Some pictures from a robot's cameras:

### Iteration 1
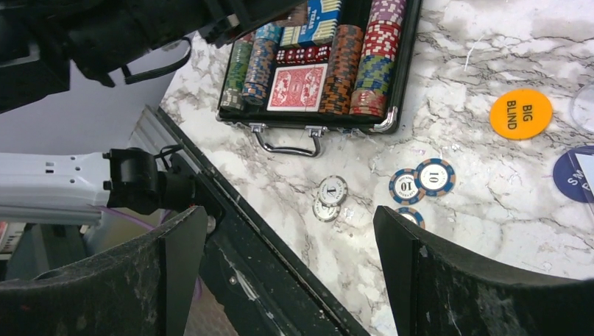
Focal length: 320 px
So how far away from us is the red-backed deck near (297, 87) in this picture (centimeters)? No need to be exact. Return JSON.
{"estimate_cm": 44}
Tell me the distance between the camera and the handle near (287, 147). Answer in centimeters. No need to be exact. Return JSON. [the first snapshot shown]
{"estimate_cm": 46}
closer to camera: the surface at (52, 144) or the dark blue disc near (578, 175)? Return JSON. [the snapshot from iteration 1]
{"estimate": "dark blue disc near (578, 175)"}

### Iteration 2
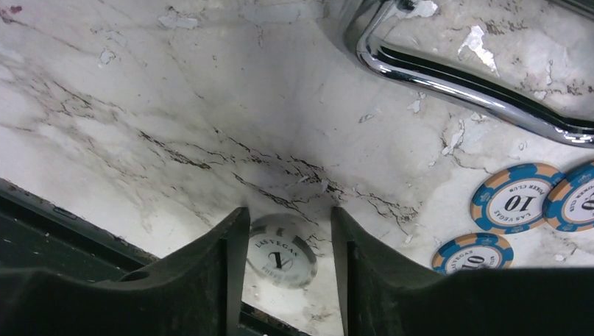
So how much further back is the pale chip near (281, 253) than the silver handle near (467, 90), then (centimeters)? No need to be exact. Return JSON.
{"estimate_cm": 6}
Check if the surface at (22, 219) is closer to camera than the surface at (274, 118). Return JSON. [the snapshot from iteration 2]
{"estimate": false}
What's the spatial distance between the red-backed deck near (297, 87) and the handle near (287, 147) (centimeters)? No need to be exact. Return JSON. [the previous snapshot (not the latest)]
{"estimate_cm": 8}
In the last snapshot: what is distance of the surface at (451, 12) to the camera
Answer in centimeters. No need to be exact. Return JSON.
{"estimate_cm": 10}
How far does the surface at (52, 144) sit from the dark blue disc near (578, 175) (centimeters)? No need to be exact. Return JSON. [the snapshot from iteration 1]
{"estimate_cm": 84}
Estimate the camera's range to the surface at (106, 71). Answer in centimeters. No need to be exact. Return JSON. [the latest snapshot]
{"estimate_cm": 11}
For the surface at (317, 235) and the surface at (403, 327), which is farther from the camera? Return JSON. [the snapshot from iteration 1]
{"estimate": "surface at (317, 235)"}
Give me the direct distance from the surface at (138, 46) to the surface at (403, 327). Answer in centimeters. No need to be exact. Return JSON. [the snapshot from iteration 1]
{"estimate_cm": 28}
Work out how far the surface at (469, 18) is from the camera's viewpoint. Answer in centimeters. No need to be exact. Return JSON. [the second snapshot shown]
{"estimate_cm": 10}
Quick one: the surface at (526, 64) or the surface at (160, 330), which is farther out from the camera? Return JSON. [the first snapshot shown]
{"estimate": "surface at (526, 64)"}
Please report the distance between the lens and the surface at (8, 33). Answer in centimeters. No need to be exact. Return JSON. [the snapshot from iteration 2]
{"estimate_cm": 11}
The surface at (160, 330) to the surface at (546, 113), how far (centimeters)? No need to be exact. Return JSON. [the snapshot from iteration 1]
{"estimate_cm": 34}
